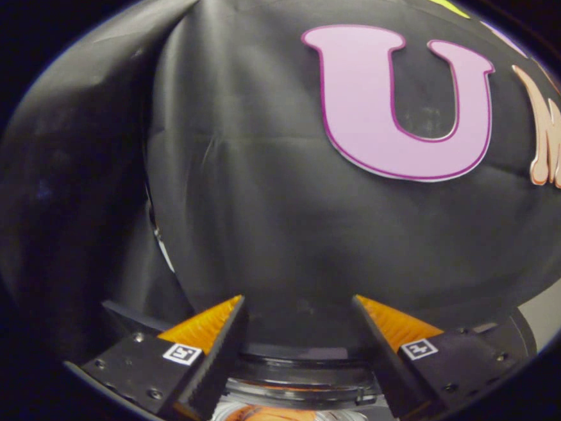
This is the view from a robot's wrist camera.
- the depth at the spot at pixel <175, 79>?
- It's roughly 21 centimetres from the lens.
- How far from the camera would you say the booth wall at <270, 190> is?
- Close to 33 centimetres.
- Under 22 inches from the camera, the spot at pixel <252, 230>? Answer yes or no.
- yes
